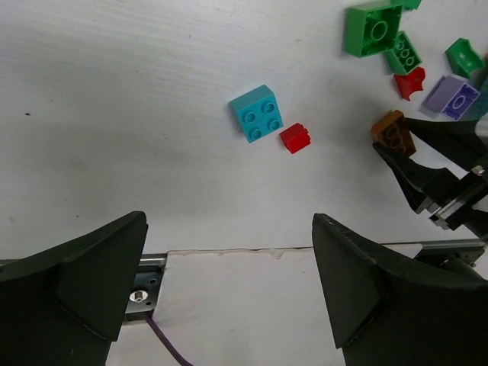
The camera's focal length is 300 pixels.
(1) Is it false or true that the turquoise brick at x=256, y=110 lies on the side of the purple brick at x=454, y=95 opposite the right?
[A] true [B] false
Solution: A
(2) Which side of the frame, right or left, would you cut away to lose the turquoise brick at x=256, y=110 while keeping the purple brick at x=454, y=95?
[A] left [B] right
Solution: A
